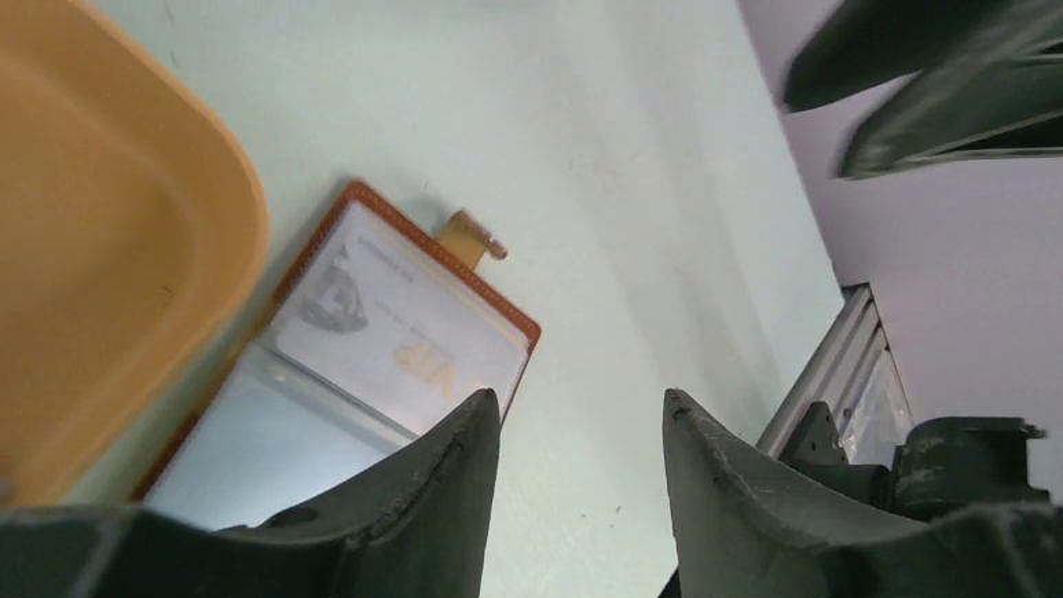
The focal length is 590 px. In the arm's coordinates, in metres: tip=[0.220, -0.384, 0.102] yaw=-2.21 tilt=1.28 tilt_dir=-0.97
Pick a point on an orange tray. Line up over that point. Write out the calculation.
Orange tray: at (131, 193)
Spot straight below the gripper: (398, 426)
Gap right in the image ≈ -0.085 m
Gap up in the image ≈ 0.062 m
Image right, in the arm's axes = (cos(yaw), sin(yaw)) = (cos(-2.21), sin(-2.21)) = (-0.597, -0.803)
Image up, in the arm's axes = (-sin(yaw), cos(yaw)) = (0.803, -0.597)
Move = gap right * image right + gap up * image up = -0.085 * (-0.597, -0.803) + 0.062 * (0.803, -0.597) = (0.101, 0.031) m
Target = tip + move = (0.220, -0.384) + (0.101, 0.031) = (0.321, -0.353) m
Length of the move = sqrt(0.101^2 + 0.031^2) = 0.106 m
Lined up to begin with (within 0.02 m)? 0.106 >= 0.02, so no
